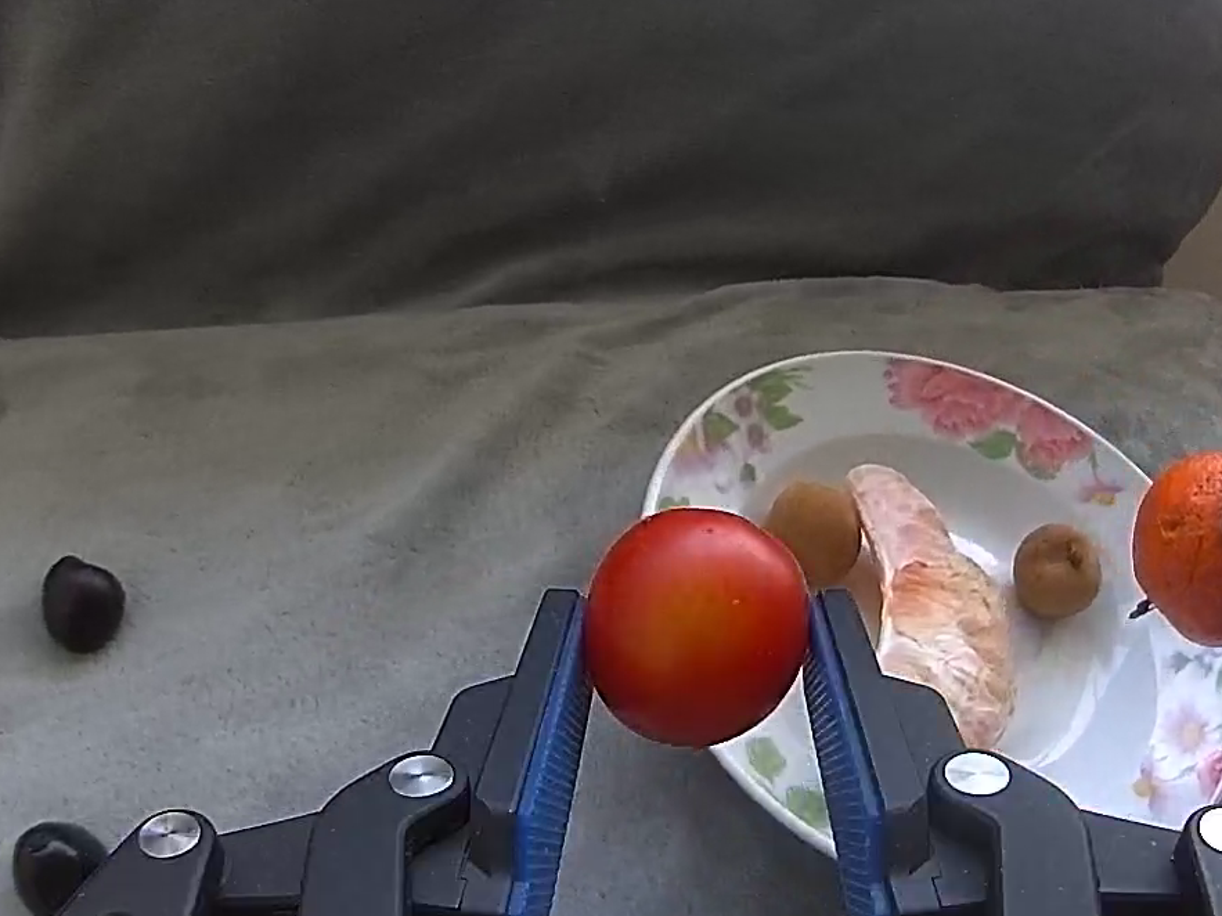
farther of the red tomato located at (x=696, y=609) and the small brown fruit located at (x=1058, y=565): small brown fruit
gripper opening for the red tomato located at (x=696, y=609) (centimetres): 3.0
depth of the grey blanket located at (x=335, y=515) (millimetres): 219
